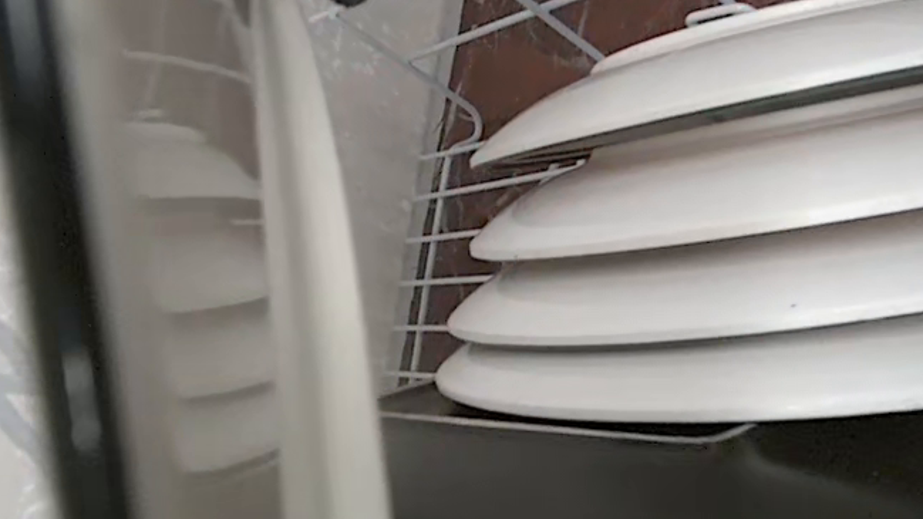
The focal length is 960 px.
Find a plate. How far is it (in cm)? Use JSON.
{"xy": [728, 181], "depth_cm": 22.6}
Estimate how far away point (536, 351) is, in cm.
25.3
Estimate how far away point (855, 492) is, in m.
0.189
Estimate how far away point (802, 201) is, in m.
0.215
